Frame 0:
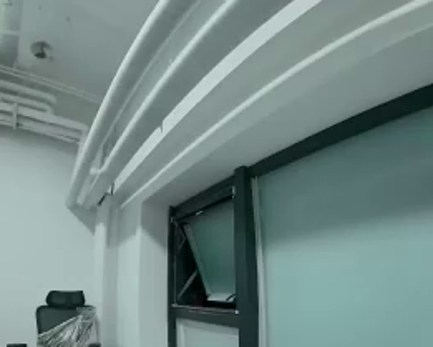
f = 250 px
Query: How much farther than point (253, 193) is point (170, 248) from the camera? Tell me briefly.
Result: The extra depth of point (170, 248) over point (253, 193) is 54 centimeters.
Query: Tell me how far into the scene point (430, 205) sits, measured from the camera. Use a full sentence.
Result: Seen from the camera, point (430, 205) lies at a depth of 71 centimeters.
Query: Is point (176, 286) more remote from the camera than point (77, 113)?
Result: no
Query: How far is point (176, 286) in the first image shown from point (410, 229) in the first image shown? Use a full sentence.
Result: The Euclidean distance from point (176, 286) in the first image shown to point (410, 229) in the first image shown measures 163 centimeters.
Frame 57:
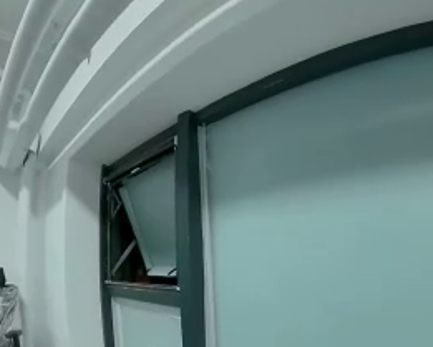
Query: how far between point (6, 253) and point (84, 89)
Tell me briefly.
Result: The 3D distance between point (6, 253) and point (84, 89) comes to 169 centimeters.
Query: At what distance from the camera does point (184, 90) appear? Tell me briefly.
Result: Along the camera's viewing axis, point (184, 90) is 105 centimeters out.
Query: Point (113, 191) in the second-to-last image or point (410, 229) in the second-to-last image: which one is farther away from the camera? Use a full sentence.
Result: Of the two, point (113, 191) in the second-to-last image and point (410, 229) in the second-to-last image, the farther is point (113, 191) in the second-to-last image.
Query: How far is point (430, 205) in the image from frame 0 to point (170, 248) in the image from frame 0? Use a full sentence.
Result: In the real scene, point (430, 205) in the image from frame 0 and point (170, 248) in the image from frame 0 are separated by 177 centimeters, point to point.
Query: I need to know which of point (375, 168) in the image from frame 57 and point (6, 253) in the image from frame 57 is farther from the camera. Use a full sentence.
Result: Given point (375, 168) in the image from frame 57 and point (6, 253) in the image from frame 57, the farther one from the lens is point (6, 253) in the image from frame 57.
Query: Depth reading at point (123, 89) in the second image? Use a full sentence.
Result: Along the camera's viewing axis, point (123, 89) in the second image is 124 centimeters out.
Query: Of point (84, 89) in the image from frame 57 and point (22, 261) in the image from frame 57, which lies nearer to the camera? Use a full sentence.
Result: Measured from the camera, the closer of point (84, 89) in the image from frame 57 and point (22, 261) in the image from frame 57 is point (84, 89) in the image from frame 57.
